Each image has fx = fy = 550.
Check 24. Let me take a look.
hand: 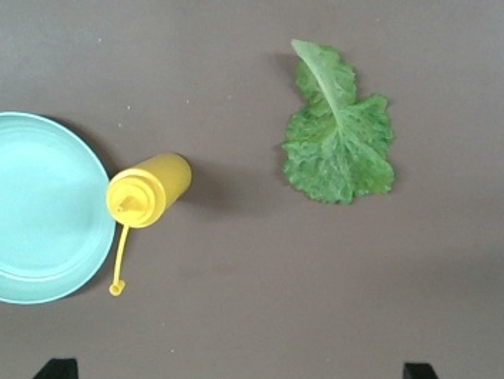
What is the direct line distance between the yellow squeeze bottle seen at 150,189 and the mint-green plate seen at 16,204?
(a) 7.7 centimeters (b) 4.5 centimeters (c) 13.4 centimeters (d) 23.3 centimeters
(d) 23.3 centimeters

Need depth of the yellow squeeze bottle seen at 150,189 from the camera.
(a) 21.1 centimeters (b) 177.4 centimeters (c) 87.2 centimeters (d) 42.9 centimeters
(d) 42.9 centimeters

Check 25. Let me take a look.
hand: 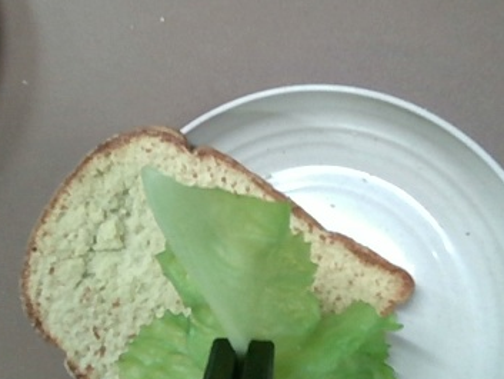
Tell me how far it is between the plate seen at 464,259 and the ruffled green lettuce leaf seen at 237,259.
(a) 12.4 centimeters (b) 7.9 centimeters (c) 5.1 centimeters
(a) 12.4 centimeters

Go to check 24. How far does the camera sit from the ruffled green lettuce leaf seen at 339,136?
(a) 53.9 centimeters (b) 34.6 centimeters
(a) 53.9 centimeters

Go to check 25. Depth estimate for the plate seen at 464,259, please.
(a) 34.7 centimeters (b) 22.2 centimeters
(b) 22.2 centimeters

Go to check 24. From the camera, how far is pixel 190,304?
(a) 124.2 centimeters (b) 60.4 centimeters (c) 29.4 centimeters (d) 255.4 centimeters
(b) 60.4 centimeters

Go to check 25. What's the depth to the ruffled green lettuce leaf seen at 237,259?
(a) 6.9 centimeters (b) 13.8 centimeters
(b) 13.8 centimeters

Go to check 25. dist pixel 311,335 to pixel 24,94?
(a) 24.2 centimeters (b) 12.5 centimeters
(a) 24.2 centimeters

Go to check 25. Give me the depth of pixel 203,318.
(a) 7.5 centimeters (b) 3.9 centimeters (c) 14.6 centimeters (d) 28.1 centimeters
(c) 14.6 centimeters

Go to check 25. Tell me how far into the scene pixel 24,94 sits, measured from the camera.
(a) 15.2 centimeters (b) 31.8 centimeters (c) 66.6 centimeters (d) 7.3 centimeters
(b) 31.8 centimeters

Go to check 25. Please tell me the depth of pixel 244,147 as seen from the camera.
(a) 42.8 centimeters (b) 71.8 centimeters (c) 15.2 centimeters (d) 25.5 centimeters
(d) 25.5 centimeters

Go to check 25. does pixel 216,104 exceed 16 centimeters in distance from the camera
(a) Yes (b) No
(a) Yes

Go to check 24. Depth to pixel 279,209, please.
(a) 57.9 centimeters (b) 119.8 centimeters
(a) 57.9 centimeters

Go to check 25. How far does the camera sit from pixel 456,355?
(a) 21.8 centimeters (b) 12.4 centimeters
(a) 21.8 centimeters

